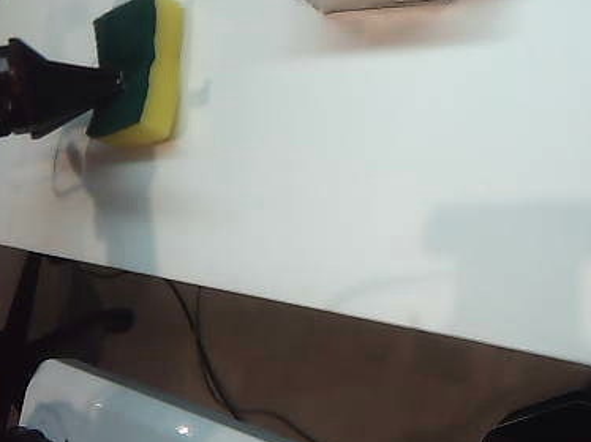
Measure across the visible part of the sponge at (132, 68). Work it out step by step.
True size ≈ 5.8 cm
Opposite edges: (103, 67), (179, 72)
Size in pixels = sqrt((179 - 103)^2 + (72 - 67)^2) = 76 px
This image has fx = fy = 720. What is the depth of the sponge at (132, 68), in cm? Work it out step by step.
Depth = focal length * true size / size in pixels = 720 * 5.8 / 76 = 54.9 cm
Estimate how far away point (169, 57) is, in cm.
51.9
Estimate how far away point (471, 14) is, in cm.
37.7
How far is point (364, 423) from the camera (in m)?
1.393
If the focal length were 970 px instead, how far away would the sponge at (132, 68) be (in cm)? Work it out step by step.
Depth = focal length * true size / size in pixels = 970 * 5.8 / 76 = 74.0 cm
